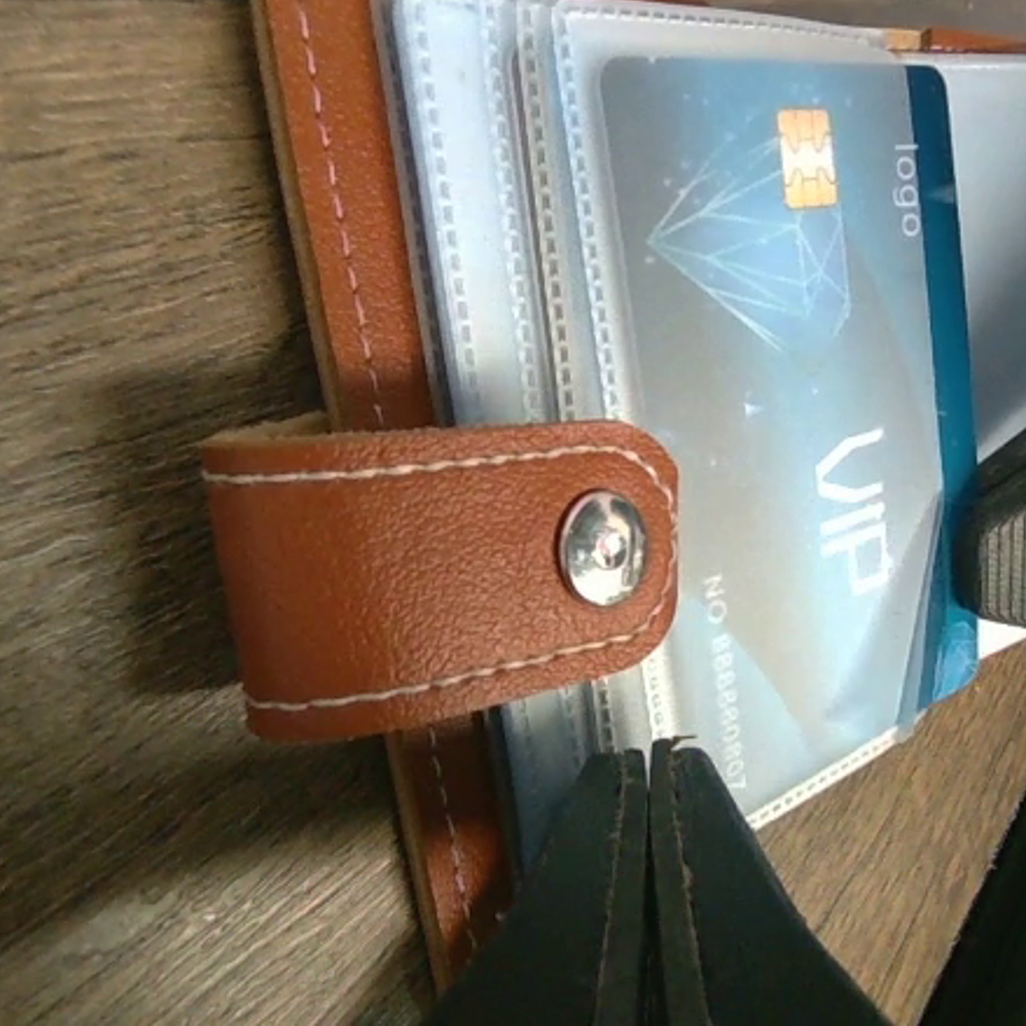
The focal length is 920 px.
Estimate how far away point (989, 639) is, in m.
0.139
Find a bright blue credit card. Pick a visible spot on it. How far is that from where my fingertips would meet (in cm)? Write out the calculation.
Where the fingertips would meet: at (648, 807), depth ≈ 9.5 cm
Bright blue credit card: at (791, 300), depth ≈ 10.5 cm
Forward = object depth − fingertip depth = 10.5 − 9.5 = 1.0 cm
Right of the fingertips ≈ 1.6 cm
Down from the fingertips ≈ -5.5 cm
Straight-line distance = √(forward² + right² + down²) = √(1.0² + 1.6² + (-5.5)²) = 5.8 cm
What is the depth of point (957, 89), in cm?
12.7
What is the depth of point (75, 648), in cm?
6.5
